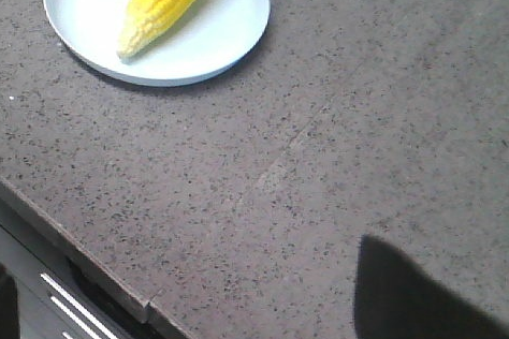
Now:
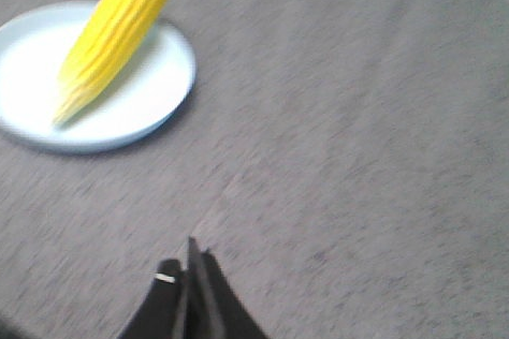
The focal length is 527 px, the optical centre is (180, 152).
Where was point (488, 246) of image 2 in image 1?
out of view
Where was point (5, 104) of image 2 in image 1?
[77, 27]
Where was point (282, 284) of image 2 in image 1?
[342, 246]
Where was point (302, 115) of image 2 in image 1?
[382, 68]
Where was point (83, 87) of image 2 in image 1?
[153, 21]
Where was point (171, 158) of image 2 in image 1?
[240, 102]
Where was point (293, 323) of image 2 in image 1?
[348, 286]
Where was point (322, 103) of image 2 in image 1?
[406, 56]
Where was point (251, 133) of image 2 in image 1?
[326, 83]
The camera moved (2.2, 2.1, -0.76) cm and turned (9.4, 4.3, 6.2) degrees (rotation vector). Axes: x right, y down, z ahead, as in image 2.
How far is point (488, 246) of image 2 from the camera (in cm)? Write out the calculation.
Same point in image 1: out of view, so can't triangulate
Estimated depth ≈ 38.5 cm
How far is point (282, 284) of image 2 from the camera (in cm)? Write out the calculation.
Same point in image 1: (342, 246)
Lens distortion: small
With the camera's turn undone = (342, 246) rotated by (-9.4, -4.3, -6.2) degrees = (319, 319)
Shift in x = 319 - 282 = 37 px
Pixels from centre = 319 - 180 = 139 px
Depth = (focal length * move right - pixels from centre * move ahead) / shift = (527 * 2.2 - 139 * (-0.76)) / 37 = (1159.4 - (-105.64)) / 37 = 1265.04 / 37 = 34.2 cm
